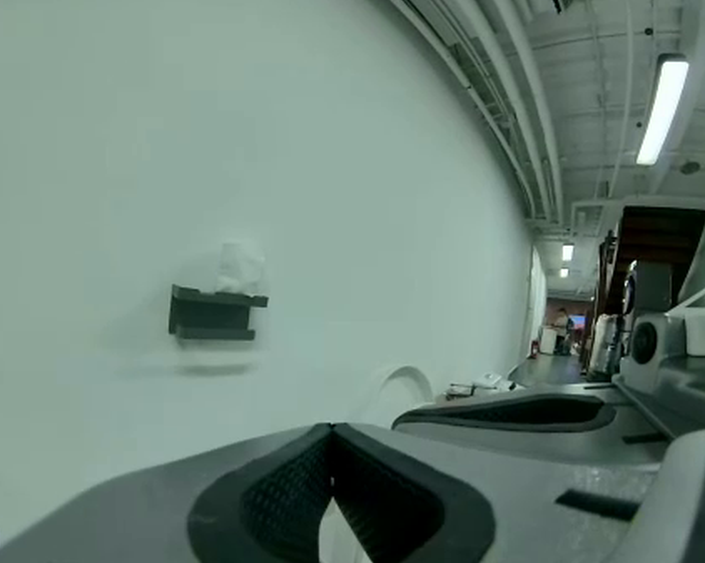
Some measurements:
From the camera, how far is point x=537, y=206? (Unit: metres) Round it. approx. 2.87 metres
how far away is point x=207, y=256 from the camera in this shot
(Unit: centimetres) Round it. approx. 47 centimetres
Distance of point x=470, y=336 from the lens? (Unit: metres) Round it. approx. 1.62 metres
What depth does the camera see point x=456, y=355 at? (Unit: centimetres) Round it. approx. 147 centimetres
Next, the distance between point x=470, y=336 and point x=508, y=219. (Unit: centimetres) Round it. approx. 139 centimetres
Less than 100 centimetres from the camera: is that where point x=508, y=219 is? no
